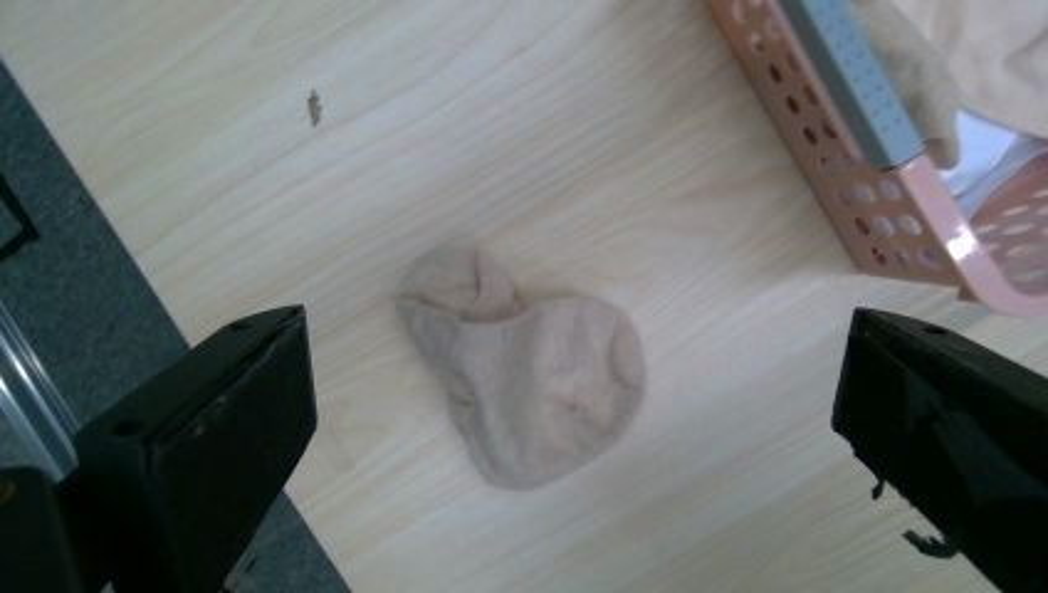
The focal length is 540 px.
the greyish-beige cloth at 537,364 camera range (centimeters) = 25.6
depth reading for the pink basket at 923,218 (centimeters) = 17.1
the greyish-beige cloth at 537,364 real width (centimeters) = 8.7
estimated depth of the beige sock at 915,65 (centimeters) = 19.5
